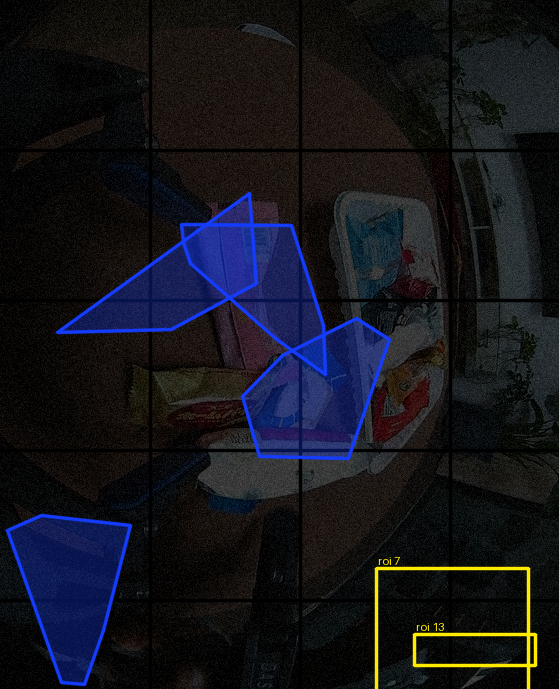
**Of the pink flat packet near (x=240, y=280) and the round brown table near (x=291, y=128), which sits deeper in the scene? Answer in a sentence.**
The round brown table sits farther back.

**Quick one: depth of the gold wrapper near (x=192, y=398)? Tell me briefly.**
Estimated at 11.7 cm.

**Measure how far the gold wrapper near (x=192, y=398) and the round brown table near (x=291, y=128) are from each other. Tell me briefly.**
Just about 21.4 cm.

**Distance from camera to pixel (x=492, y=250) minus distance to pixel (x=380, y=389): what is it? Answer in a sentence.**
Pixel (x=492, y=250) is farther by 112.8 cm.

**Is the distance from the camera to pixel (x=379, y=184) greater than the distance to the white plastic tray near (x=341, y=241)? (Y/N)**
Y

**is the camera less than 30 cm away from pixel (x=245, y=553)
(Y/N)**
Y

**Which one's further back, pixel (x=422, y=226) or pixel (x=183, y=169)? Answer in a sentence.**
Pixel (x=422, y=226), it's more distant.

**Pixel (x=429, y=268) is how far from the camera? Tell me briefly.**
Roughly 24.7 cm from the viewpoint.

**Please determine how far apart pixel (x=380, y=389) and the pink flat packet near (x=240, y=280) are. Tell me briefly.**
17.0 cm

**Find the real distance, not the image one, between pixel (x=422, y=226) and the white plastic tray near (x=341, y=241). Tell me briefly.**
Somewhere around 17.5 cm.

